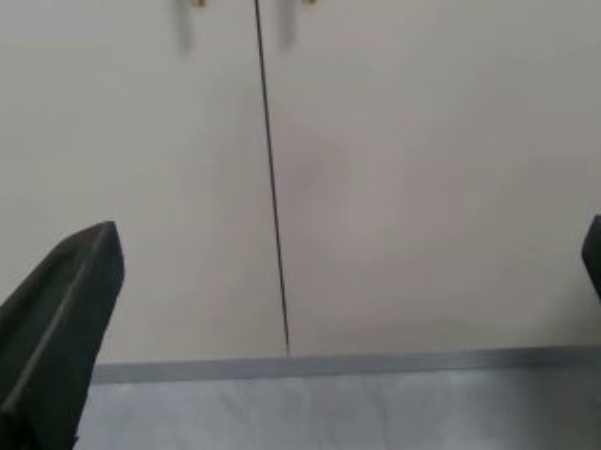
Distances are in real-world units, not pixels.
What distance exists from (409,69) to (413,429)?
0.482m

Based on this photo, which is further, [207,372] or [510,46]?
[207,372]

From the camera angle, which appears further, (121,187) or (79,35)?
(121,187)

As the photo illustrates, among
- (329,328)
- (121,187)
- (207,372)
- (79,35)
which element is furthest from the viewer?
(207,372)

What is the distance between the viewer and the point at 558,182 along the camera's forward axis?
598 millimetres

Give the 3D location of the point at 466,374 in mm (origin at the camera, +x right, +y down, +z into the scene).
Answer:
(229, 208, 848)

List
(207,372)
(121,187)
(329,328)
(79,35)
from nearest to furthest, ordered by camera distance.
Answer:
(79,35), (121,187), (329,328), (207,372)

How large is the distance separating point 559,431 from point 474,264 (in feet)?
0.958

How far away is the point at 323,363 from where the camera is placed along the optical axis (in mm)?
838

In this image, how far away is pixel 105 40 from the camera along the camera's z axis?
1.617 feet

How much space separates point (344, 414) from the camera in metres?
0.809

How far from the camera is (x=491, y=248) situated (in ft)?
2.138

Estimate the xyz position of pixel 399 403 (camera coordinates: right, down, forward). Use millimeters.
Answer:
(132, 240, 818)

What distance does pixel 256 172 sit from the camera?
0.577 m

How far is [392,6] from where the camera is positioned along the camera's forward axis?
0.484 meters

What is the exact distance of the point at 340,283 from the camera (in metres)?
0.675

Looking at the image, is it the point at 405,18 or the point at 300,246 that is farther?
the point at 300,246

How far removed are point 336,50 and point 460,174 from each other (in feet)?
0.570

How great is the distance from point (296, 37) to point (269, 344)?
37.6cm

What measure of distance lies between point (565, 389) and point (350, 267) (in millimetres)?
393

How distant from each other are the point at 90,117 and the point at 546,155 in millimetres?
409

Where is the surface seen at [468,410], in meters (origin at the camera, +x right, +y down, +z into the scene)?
(0.222, 0.247, 0.805)

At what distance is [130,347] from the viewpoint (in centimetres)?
72.7
